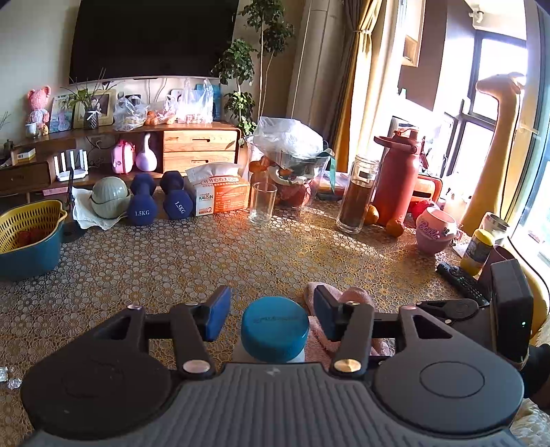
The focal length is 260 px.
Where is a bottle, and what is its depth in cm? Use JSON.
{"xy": [358, 194], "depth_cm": 53.7}
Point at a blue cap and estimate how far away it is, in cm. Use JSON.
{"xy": [275, 325], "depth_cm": 11.6}
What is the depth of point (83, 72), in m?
1.163
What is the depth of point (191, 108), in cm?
161.3
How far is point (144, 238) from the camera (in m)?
0.443
